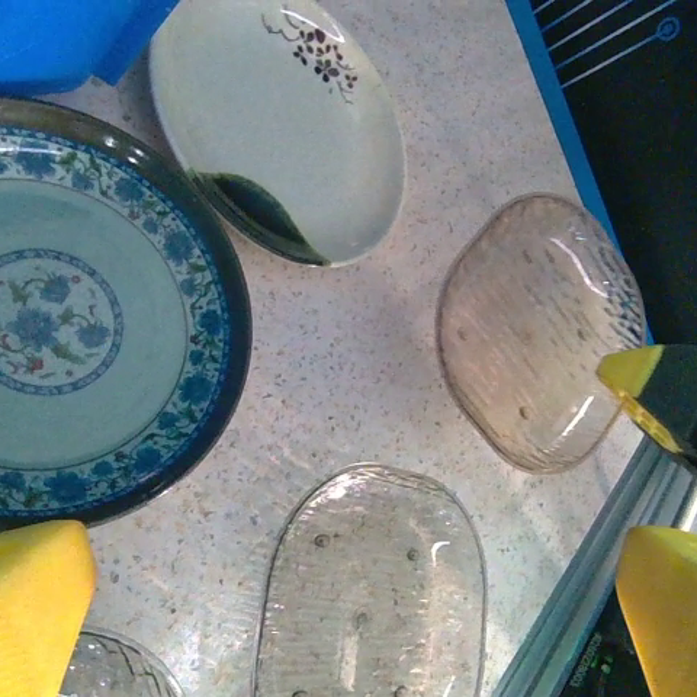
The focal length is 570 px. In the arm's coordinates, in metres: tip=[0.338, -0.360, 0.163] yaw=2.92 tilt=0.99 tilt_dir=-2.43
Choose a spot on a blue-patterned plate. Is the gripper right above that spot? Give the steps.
Blue-patterned plate: at (34, 305)
Going straight down, the gripper lands at: (96, 526)
Offset right in the image ≈ -0.026 m
Offset up in the image ≈ 0.076 m
Image right, in the arm's axes = (cos(yaw), sin(yaw)) = (cos(2.92), sin(2.92)) = (-0.976, 0.220)
Image up, in the arm's axes = (-sin(yaw), cos(yaw)) = (-0.220, -0.976)
Move = offset right · image right + offset up · image up = -0.026 · (-0.976, 0.220) + 0.076 · (-0.220, -0.976) = (0.009, -0.080) m
Goal = tip + move = (0.338, -0.360) + (0.009, -0.080) = (0.347, -0.440) m
Distance to move = √(0.009² + (-0.080)²) = 0.081 m
Lined up (within 0.02 m)? 0.081 ≥ 0.02, so no
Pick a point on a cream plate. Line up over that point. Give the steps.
Cream plate: at (282, 125)
Going straight down, the gripper lands at: (96, 526)
Offset right in the image ≈ 0.075 m
Offset up in the image ≈ 0.198 m
Image right, in the arm's axes = (cos(yaw), sin(yaw)) = (cos(2.92), sin(2.92)) = (-0.976, 0.220)
Image up, in the arm's axes = (-sin(yaw), cos(yaw)) = (-0.220, -0.976)
Move = offset right · image right + offset up · image up = 0.075 · (-0.976, 0.220) + 0.198 · (-0.220, -0.976) = (-0.117, -0.177) m
Goal = tip + move = (0.338, -0.360) + (-0.117, -0.177) = (0.221, -0.537) m
Distance to move = √((-0.117)² + (-0.177)²) = 0.212 m
Lined up before the move (within 0.02 m)? 0.212 ≥ 0.02, so no
